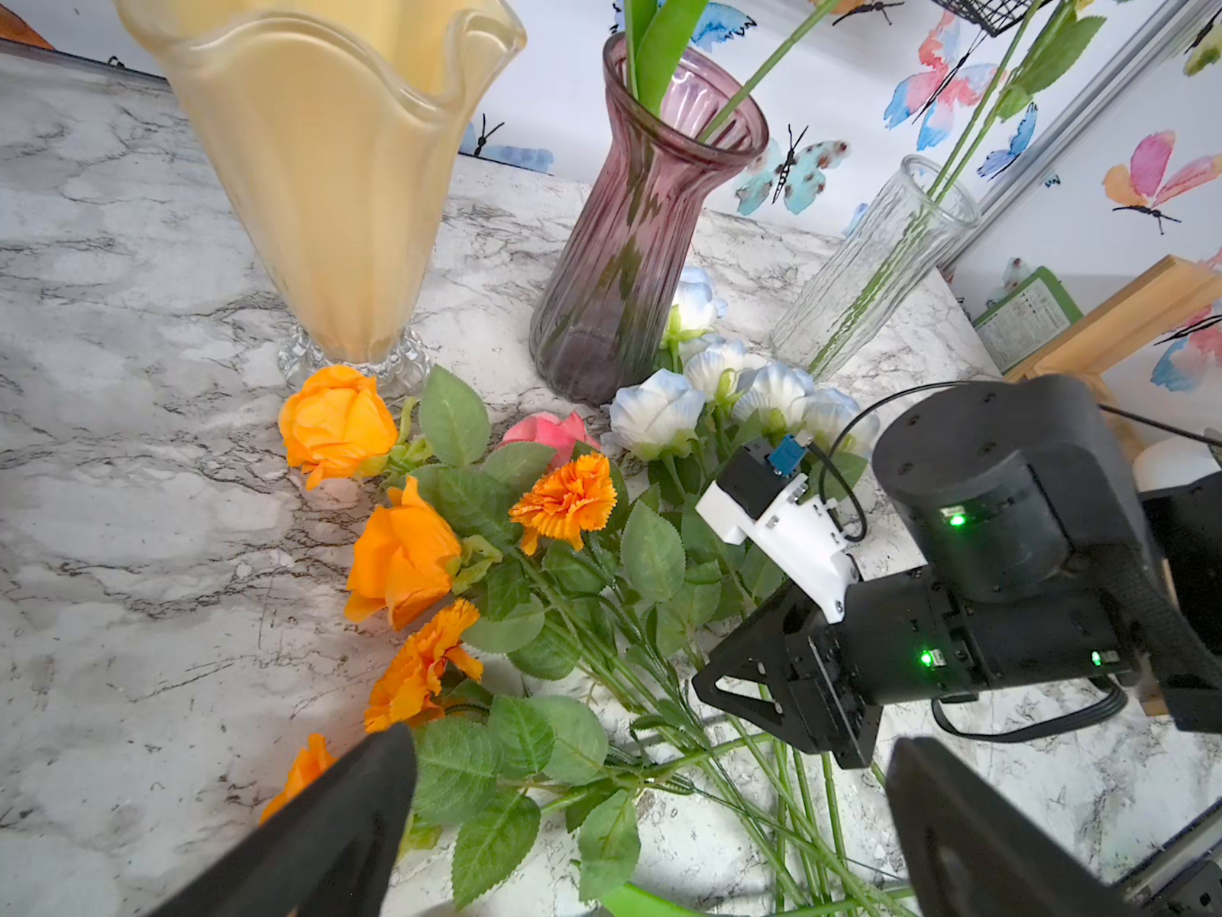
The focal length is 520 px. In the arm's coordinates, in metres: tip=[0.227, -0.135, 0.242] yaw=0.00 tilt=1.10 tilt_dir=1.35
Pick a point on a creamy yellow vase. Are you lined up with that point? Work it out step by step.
Creamy yellow vase: at (339, 176)
Going straight down, the gripper lands at: (496, 802)
Gap right in the picture ~ -0.113 m
Gap up in the picture ~ 0.194 m
Picture right, in the arm's axes = (cos(yaw), sin(yaw)) = (cos(0.00), sin(0.00)) = (1.000, 0.000)
Picture up, in the arm's axes = (-sin(yaw), cos(yaw)) = (0.000, 1.000)
Move = gap right * picture right + gap up * picture up = -0.113 * (1.000, 0.000) + 0.194 * (0.000, 1.000) = (-0.113, 0.194) m
Target = tip + move = (0.227, -0.135) + (-0.113, 0.194) = (0.114, 0.059) m
Length of the move = sqrt((-0.113)**2 + 0.194**2) = 0.225 m
Lined up (within 0.02 m)? 0.225 >= 0.02, so no
